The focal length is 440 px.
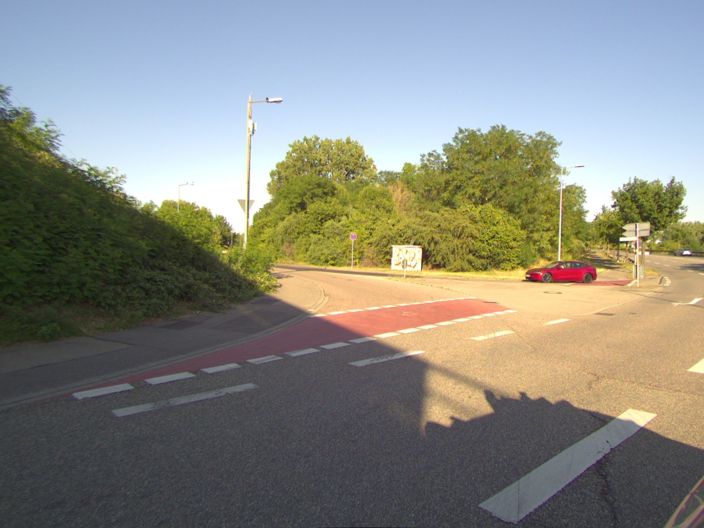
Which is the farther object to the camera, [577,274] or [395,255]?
[395,255]

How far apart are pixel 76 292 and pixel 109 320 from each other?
0.73 m

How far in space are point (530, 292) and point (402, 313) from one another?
9.00 meters

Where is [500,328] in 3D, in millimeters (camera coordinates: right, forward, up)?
(3149, 9187, -1327)

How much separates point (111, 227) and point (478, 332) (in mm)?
7933

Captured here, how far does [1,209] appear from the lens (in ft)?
25.2

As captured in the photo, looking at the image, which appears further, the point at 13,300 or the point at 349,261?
the point at 349,261

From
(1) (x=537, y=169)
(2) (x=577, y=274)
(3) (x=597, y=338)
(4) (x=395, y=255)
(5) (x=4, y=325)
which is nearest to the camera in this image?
(5) (x=4, y=325)

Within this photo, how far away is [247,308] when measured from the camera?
11.2 meters

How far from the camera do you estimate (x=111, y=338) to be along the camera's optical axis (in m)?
7.44

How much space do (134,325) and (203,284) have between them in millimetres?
2779

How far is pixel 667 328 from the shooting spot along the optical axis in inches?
379

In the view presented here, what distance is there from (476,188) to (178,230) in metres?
36.6

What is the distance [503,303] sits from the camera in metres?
14.0

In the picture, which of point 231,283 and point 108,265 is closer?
point 108,265

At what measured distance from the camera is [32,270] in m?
7.89

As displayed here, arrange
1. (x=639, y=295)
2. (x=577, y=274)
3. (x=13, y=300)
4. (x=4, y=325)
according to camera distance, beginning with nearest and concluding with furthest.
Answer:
(x=4, y=325)
(x=13, y=300)
(x=639, y=295)
(x=577, y=274)

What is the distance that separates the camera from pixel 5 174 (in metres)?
9.21

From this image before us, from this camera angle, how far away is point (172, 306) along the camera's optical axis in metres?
9.84

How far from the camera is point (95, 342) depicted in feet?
23.3

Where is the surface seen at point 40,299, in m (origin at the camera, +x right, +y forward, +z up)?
(-5.27, 7.60, -0.57)

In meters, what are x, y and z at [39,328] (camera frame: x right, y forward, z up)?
(-4.92, 7.10, -0.98)

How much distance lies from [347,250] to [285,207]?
1592 cm
